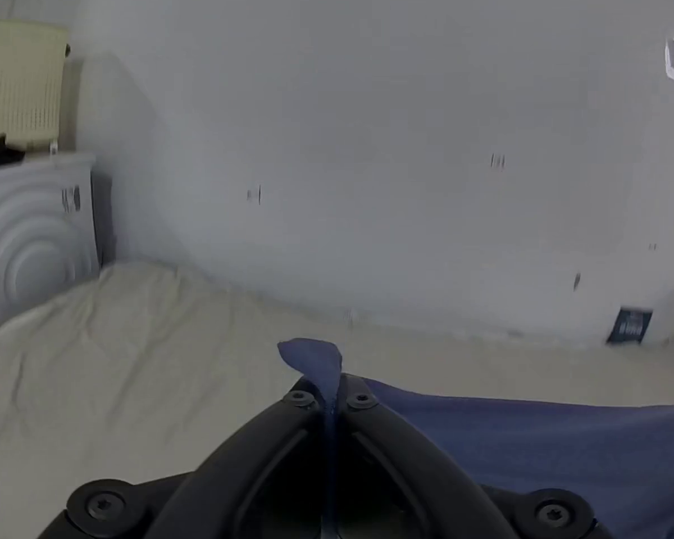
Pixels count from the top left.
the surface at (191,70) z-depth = 776 mm.
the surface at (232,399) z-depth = 500 mm.
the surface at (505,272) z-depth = 810 mm.
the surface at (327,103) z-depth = 746 mm.
